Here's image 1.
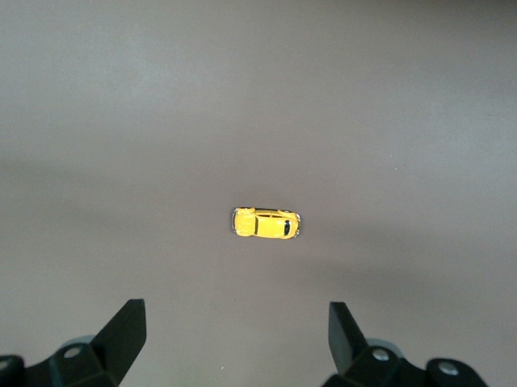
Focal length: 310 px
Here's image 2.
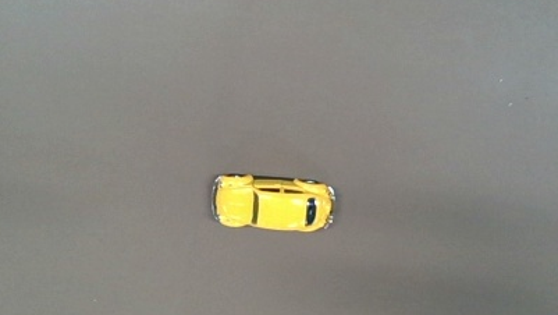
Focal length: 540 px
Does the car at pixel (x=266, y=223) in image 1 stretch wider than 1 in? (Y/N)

Y

